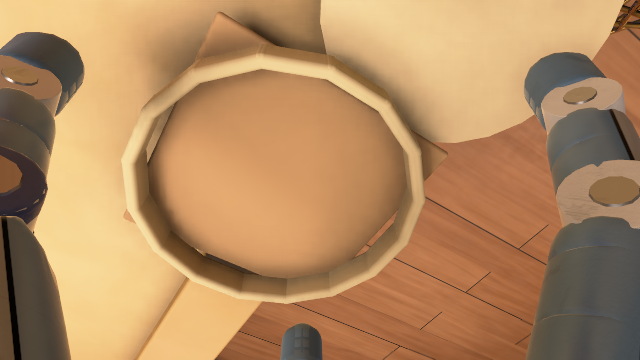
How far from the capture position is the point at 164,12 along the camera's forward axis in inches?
5.42

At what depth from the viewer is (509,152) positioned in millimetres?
1234

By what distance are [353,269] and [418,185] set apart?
0.181 feet

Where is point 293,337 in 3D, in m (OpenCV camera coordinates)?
(-0.012, 0.069, 0.171)

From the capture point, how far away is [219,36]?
129 millimetres

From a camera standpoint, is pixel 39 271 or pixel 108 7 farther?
pixel 108 7

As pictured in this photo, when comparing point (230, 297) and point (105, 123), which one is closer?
point (105, 123)

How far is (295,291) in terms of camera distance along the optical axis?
7.26 inches

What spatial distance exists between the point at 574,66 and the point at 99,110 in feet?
0.538

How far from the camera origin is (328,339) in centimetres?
175.0

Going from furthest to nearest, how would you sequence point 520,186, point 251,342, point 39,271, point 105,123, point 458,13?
1. point 251,342
2. point 520,186
3. point 105,123
4. point 458,13
5. point 39,271

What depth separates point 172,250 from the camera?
0.169m

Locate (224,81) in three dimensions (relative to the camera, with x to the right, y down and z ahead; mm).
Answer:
(-33, -34, 137)

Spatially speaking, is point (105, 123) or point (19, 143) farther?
point (105, 123)

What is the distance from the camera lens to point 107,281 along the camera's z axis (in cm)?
21.1

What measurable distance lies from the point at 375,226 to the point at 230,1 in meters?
0.107

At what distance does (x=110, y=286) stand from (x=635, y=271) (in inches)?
8.99

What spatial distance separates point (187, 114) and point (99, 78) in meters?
0.039

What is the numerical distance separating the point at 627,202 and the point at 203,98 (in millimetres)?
124

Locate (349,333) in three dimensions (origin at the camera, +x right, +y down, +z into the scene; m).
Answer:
(0.130, 0.676, 1.729)

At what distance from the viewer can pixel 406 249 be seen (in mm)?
1456

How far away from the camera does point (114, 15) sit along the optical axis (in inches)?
5.43

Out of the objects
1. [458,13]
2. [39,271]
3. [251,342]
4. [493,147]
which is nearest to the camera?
[39,271]
